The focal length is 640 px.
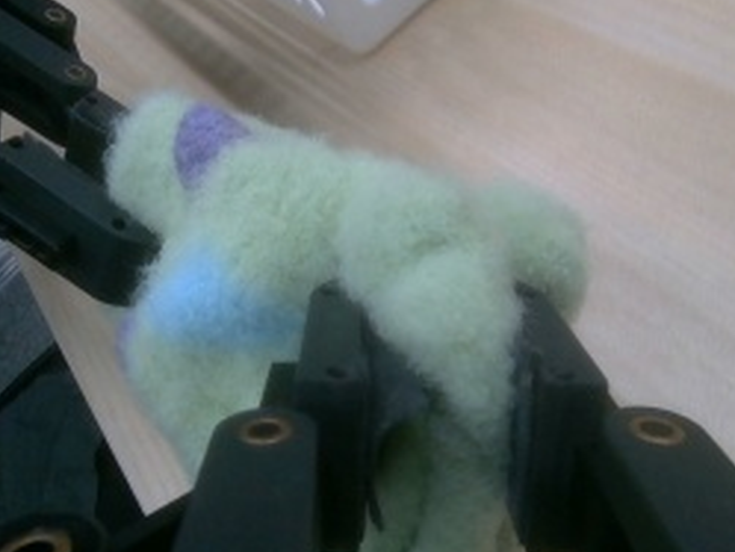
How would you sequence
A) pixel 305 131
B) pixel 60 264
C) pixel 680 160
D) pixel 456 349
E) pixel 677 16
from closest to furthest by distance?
pixel 456 349 < pixel 60 264 < pixel 680 160 < pixel 677 16 < pixel 305 131

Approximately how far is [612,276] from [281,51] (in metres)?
0.157

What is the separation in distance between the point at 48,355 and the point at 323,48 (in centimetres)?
30.0

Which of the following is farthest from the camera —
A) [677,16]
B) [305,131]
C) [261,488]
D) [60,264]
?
[305,131]

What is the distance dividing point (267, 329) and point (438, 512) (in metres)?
0.034

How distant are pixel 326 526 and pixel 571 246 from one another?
0.052 m

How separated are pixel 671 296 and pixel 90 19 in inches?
11.93

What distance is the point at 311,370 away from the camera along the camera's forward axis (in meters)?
0.072

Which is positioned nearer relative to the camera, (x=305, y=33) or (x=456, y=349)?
(x=456, y=349)

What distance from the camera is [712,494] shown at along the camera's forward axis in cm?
5.9

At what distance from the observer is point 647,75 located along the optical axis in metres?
0.179

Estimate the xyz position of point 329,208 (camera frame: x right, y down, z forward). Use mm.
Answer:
(-5, -9, 90)

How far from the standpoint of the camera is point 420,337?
8.0cm

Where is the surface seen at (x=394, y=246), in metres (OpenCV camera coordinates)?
(0.003, -0.004, 0.084)

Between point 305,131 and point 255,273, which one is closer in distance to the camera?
point 255,273

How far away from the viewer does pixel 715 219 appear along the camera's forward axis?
0.152 metres

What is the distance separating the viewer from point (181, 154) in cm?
10.4

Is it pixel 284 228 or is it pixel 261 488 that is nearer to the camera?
pixel 261 488

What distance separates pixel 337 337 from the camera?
0.256 feet

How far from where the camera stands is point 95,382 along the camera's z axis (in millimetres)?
205

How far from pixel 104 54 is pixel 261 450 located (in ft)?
0.947

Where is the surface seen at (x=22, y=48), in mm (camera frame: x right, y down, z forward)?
(-82, -54, 150)

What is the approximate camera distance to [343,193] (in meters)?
0.090
